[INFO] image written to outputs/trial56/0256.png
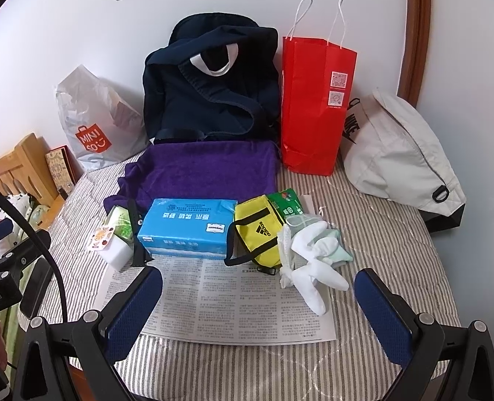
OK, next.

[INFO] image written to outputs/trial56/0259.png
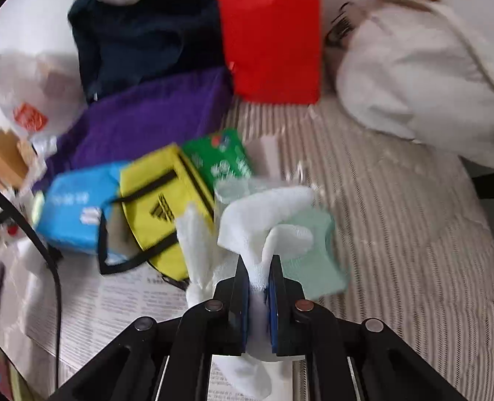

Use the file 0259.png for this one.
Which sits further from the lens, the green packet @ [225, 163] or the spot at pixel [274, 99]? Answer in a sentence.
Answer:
Ranking the spot at pixel [274, 99] and the green packet @ [225, 163] by depth, the farther comes out as the spot at pixel [274, 99].
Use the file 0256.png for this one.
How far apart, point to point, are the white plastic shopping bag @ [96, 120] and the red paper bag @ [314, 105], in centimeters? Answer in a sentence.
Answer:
Measured point to point, the white plastic shopping bag @ [96, 120] and the red paper bag @ [314, 105] are 51.1 cm apart.
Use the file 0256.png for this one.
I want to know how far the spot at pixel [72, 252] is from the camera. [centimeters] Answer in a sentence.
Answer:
Looking through the camera, the spot at pixel [72, 252] is about 37.7 cm away.
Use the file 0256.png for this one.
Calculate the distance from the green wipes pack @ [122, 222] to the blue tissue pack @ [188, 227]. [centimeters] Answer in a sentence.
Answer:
The distance of the green wipes pack @ [122, 222] from the blue tissue pack @ [188, 227] is about 16.9 cm.
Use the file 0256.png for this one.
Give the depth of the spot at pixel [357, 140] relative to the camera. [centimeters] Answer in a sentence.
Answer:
The estimated depth of the spot at pixel [357, 140] from the camera is 42.9 cm.
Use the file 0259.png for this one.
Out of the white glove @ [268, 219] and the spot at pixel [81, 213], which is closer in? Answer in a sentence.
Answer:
Between the spot at pixel [81, 213] and the white glove @ [268, 219], the nearer to the camera turns out to be the white glove @ [268, 219].
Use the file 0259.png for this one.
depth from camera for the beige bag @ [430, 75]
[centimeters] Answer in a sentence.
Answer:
The camera sees the beige bag @ [430, 75] at a depth of 13.0 cm.
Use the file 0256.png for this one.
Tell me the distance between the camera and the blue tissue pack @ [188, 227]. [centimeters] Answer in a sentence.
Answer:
The estimated depth of the blue tissue pack @ [188, 227] from the camera is 33.0 cm.
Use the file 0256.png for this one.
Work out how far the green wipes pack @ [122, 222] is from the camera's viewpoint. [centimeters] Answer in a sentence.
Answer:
The distance between the lens and the green wipes pack @ [122, 222] is 39.3 cm.
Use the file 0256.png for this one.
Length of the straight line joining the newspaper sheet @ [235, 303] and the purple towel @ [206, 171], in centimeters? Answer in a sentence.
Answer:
Between the newspaper sheet @ [235, 303] and the purple towel @ [206, 171], the distance is 31.1 cm.
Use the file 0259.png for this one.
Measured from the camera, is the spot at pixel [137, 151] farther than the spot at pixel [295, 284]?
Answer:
Yes
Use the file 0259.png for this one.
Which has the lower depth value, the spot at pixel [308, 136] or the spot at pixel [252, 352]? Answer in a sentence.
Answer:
Between the spot at pixel [308, 136] and the spot at pixel [252, 352], the lens is nearest to the spot at pixel [252, 352].
